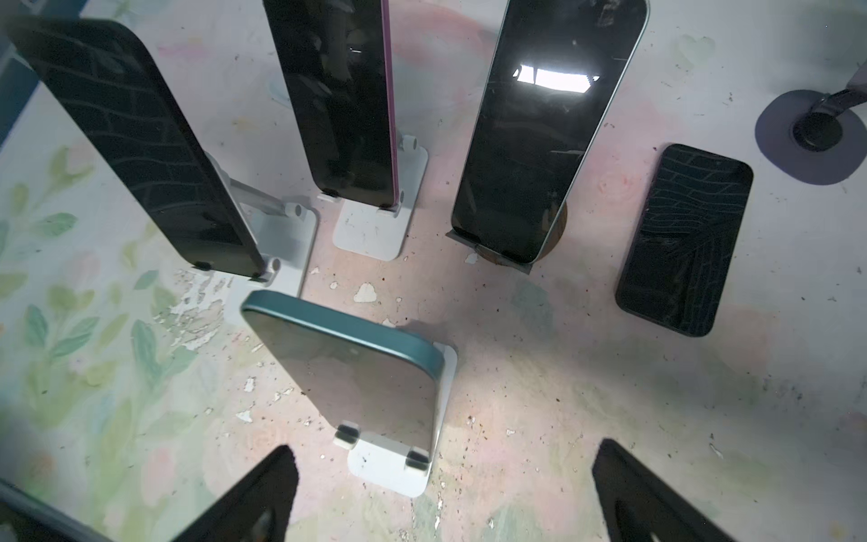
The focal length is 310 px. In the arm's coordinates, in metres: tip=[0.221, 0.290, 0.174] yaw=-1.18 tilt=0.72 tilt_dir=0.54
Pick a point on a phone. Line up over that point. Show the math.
Phone: pixel (673, 279)
Going straight down, the gripper lands at: (464, 398)
Error right in the picture ~ 0.171 m
Error up in the picture ~ 0.091 m
Picture right, in the arm's axes = (cos(yaw), sin(yaw)) = (cos(-1.18), sin(-1.18)) = (0.381, -0.925)
Picture up, in the arm's axes = (-sin(yaw), cos(yaw)) = (0.925, 0.381)
Move = error right * picture right + error up * picture up = 0.171 * (0.381, -0.925) + 0.091 * (0.925, 0.381) = (0.149, -0.124) m
Target = tip + move = (0.221, 0.290) + (0.149, -0.124) = (0.370, 0.166) m
Distance to move = sqrt(0.149**2 + (-0.124)**2) = 0.194 m
Lined up already (within 0.02 m)? 0.194 >= 0.02, so no
